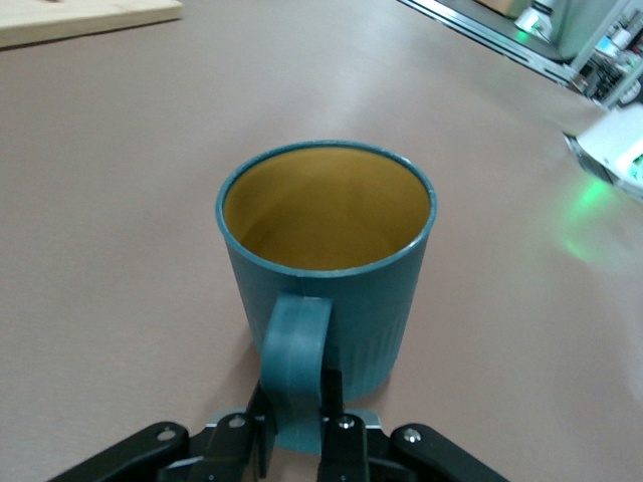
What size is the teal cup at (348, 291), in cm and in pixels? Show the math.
Real size: about 11.6 cm
Edge pixels: (308, 142), (374, 387)
Size in pixels = sqrt((374 - 308)^2 + (387 - 142)^2) = 254 px
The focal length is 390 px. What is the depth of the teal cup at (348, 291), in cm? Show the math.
Distance = focal length * real size / size in pixels = 390 * 11.6 / 254 = 17.8 cm
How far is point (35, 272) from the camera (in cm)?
19.3
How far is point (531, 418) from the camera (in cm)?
23.8
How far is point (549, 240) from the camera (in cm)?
42.4
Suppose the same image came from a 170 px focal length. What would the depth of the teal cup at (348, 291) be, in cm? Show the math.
Distance = focal length * real size / size in pixels = 170 * 11.6 / 254 = 7.8 cm
